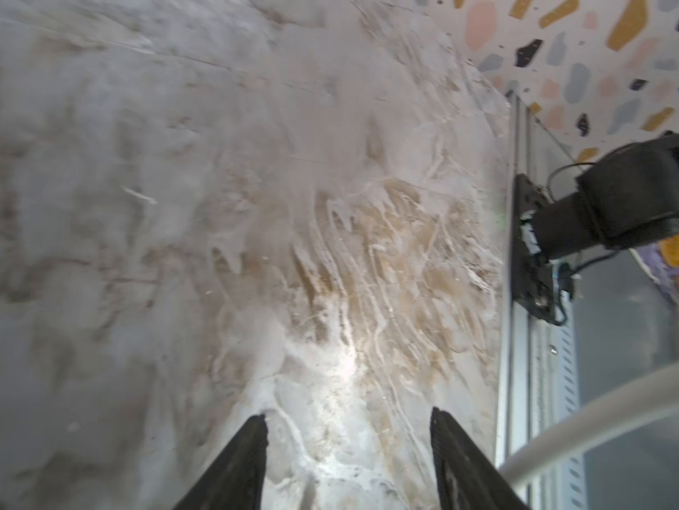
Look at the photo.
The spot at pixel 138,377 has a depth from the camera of 5.5 in.
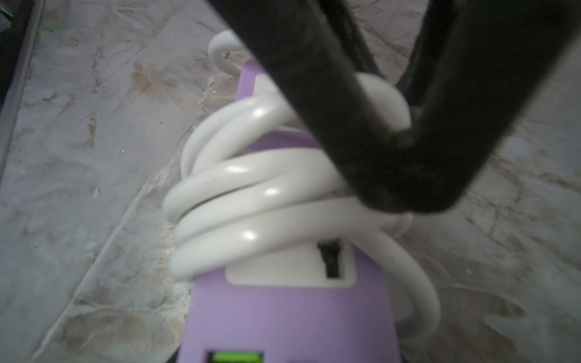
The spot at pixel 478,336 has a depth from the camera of 3.8 in.
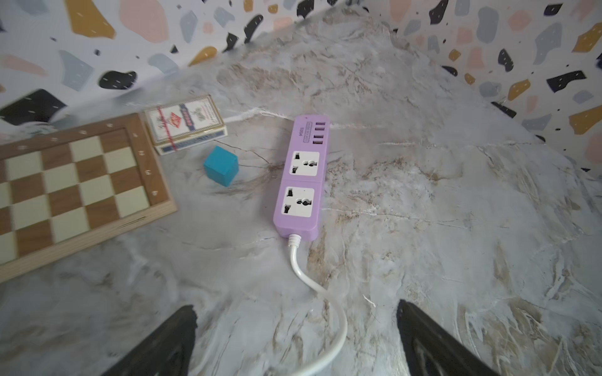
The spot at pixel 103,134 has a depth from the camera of 9.2 in.
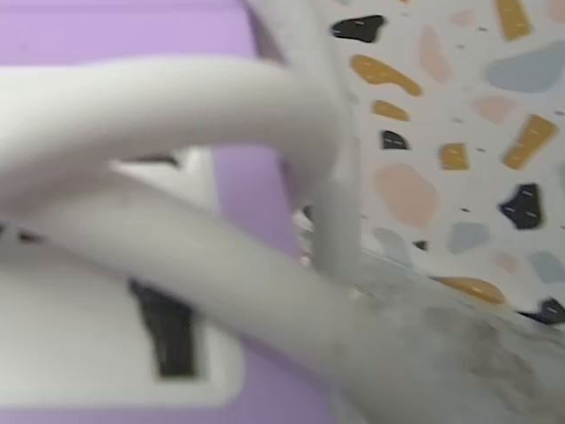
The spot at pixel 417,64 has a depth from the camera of 24.0 in.
